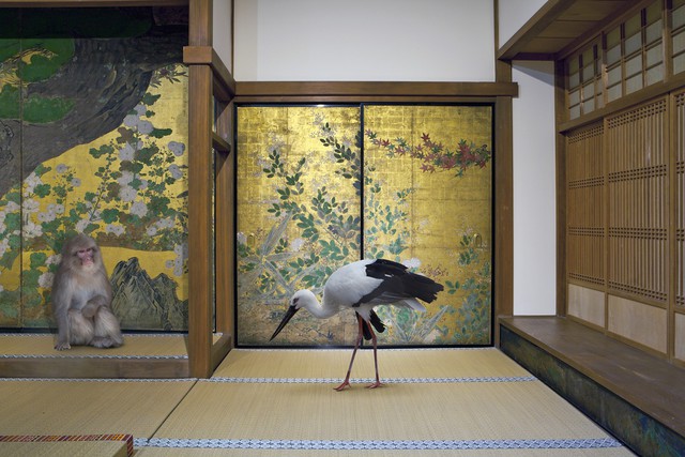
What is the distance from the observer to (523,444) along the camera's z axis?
2.48m

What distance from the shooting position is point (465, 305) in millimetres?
4422

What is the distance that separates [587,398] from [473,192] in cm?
196

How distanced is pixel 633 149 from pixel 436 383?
180cm

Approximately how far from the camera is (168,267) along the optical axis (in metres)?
4.39

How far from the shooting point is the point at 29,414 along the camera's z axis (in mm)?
2801

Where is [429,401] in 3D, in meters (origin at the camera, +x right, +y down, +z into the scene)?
(0.46, 0.92, 3.04)

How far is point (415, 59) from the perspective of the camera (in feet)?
14.6

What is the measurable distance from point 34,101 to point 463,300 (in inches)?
141

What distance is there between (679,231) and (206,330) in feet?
8.83

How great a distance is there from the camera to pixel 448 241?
14.5 feet

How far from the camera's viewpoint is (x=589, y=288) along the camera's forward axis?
396cm

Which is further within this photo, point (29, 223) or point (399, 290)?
point (29, 223)

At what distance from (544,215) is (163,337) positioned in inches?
118

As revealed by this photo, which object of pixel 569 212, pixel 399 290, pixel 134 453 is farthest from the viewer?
pixel 569 212

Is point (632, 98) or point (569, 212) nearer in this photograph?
point (632, 98)

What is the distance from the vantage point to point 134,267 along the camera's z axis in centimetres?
437

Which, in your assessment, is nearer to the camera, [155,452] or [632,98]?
[155,452]

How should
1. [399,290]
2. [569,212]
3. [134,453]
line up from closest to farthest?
[134,453], [399,290], [569,212]

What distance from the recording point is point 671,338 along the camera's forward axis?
2965 mm

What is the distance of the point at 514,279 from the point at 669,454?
233 cm

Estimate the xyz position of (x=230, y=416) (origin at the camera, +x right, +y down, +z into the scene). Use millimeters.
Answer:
(-551, 927, 2822)

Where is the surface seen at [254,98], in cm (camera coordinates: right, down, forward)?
(-68, -99, 440)
